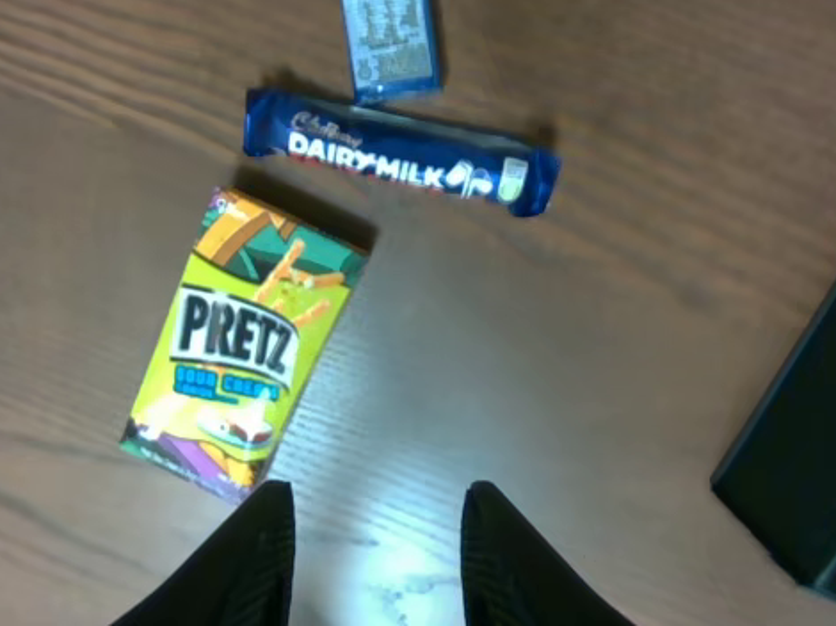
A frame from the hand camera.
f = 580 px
- camera range to the Glico pretzel-stick box: 0.276 meters
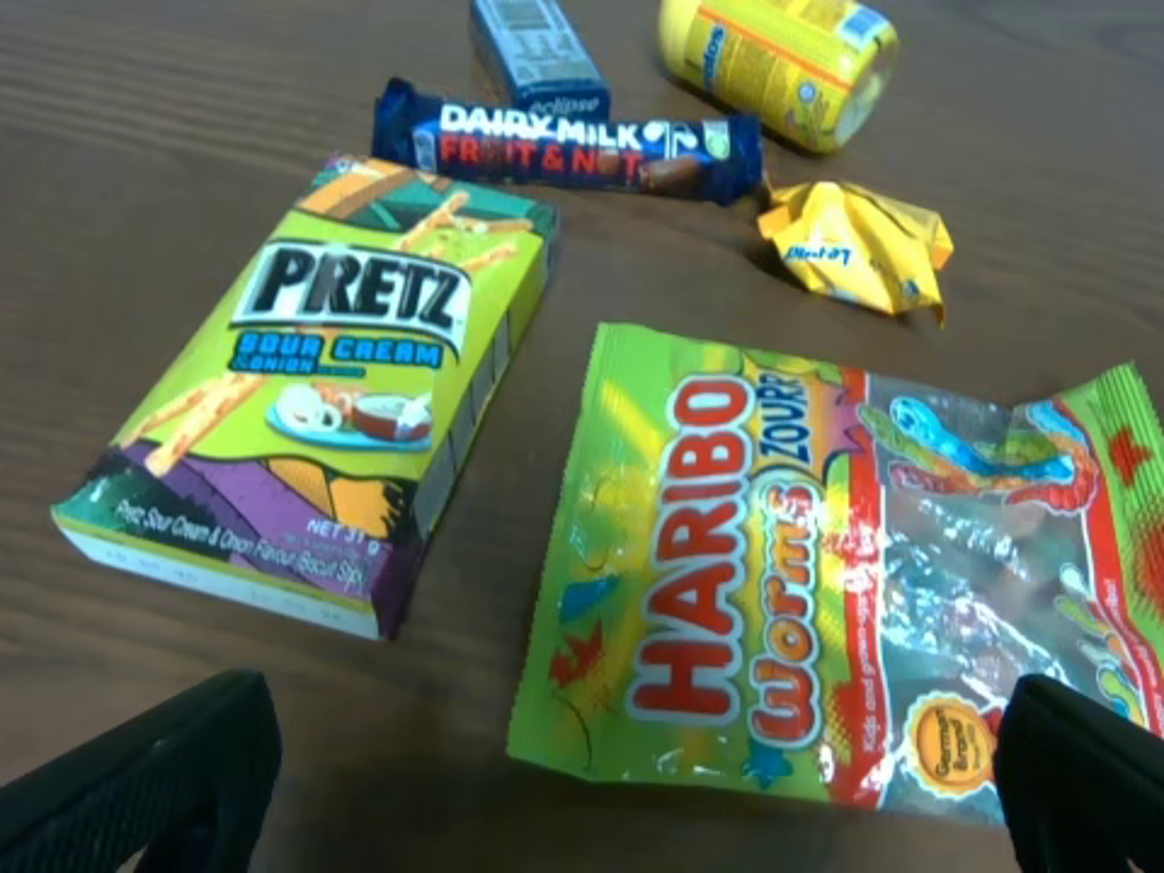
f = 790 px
- camera range to the yellow packet at 864,246: 0.277 meters
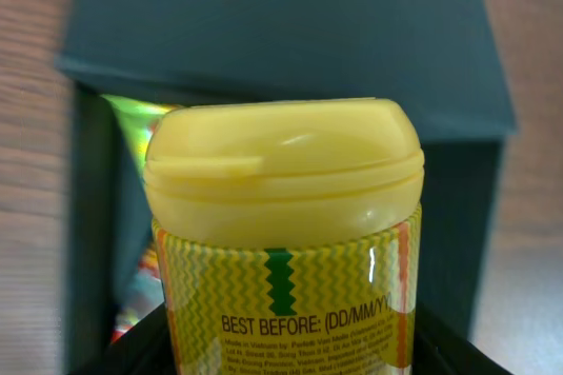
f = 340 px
- camera range to the lid at 285,164: 0.053 meters
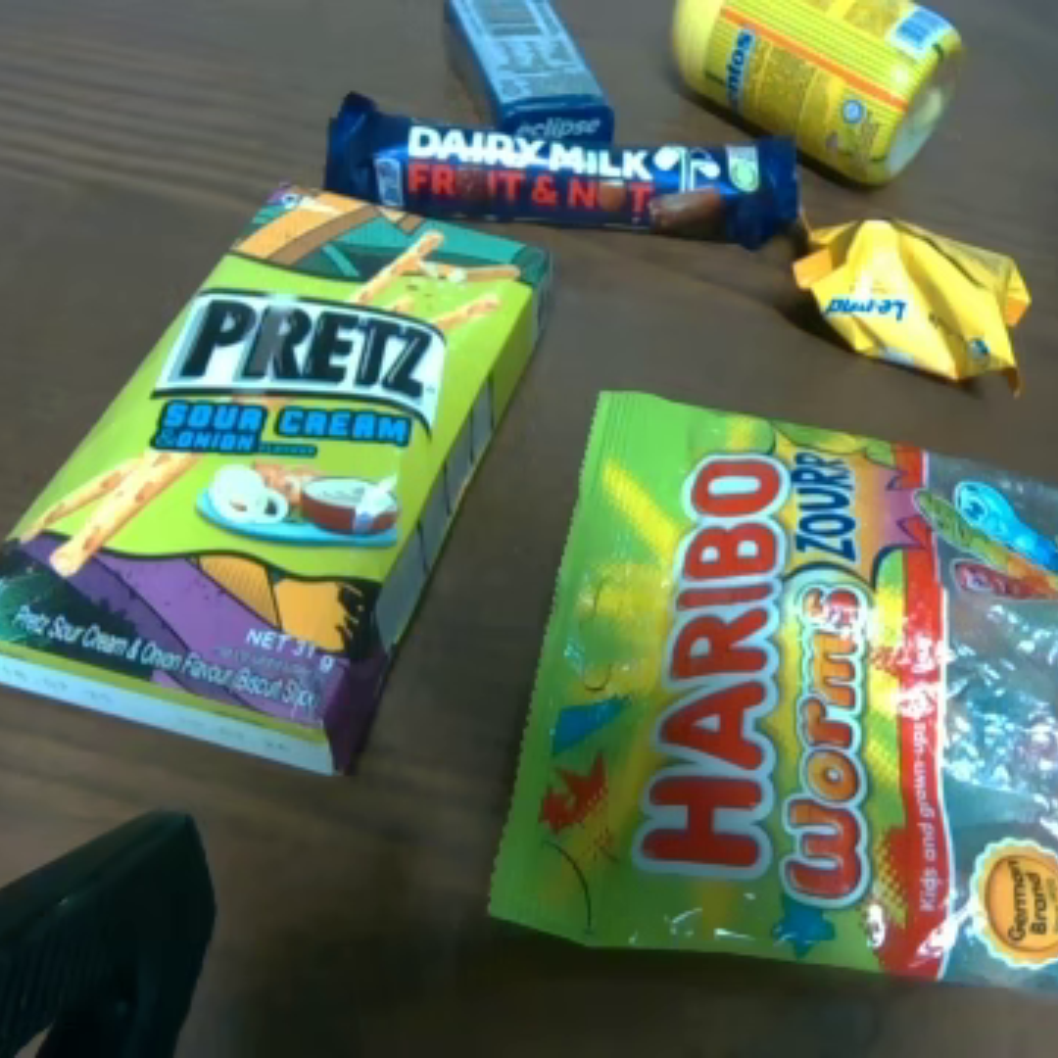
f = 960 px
- camera range to the yellow packet at 921,298: 0.277 meters
